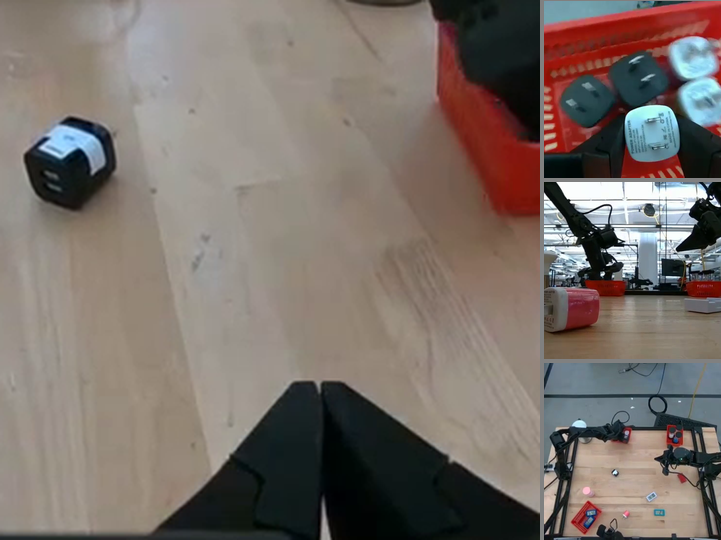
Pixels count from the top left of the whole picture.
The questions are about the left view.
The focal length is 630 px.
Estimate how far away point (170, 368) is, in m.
0.277
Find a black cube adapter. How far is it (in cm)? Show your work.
Location: (69, 160)
Edge pixels: (36, 196), (105, 127)
Size in pixels = sqrt((105 - 36)^2 + (196 - 127)^2) = 98 px
Physical size ≈ 5.3 cm
Distance = focal length * physical size / size in pixels = 630 * 5.3 / 98 = 34.1 cm
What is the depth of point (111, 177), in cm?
36.4
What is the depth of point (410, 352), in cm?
28.6
